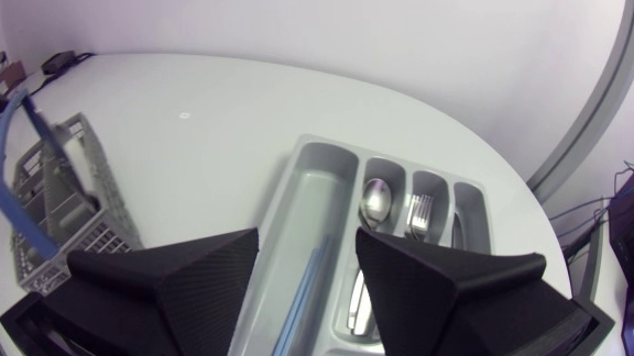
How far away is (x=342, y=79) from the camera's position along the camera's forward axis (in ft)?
1.847

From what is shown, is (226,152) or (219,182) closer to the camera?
(219,182)

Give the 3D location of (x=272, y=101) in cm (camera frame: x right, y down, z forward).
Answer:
(-8.8, -15.1, 47.2)

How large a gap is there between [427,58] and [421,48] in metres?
0.030

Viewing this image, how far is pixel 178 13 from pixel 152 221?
0.597 m

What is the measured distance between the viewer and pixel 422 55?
1.663 feet

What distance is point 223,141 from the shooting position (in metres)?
0.389

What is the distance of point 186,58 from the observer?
577mm

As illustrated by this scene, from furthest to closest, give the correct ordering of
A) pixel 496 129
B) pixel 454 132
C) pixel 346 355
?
pixel 496 129
pixel 454 132
pixel 346 355

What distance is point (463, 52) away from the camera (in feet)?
1.522

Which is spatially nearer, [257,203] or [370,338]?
[370,338]

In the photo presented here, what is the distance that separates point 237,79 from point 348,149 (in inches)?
13.70

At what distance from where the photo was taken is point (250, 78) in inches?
20.54

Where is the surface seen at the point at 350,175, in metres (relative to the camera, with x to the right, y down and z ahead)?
(0.045, -0.004, 0.331)

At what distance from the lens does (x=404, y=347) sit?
2.70 inches

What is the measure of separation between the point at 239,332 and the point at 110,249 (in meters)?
0.154

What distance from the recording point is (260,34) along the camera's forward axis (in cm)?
55.1

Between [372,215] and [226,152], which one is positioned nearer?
[372,215]

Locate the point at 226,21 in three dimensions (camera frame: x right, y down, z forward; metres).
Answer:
(-0.236, -0.409, 0.529)

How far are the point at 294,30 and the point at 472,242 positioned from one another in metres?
0.576

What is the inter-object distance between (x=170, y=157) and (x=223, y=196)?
4.97 inches

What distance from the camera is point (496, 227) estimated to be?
1.114 ft

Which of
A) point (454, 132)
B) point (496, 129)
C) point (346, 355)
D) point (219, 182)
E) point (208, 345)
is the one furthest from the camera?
point (496, 129)
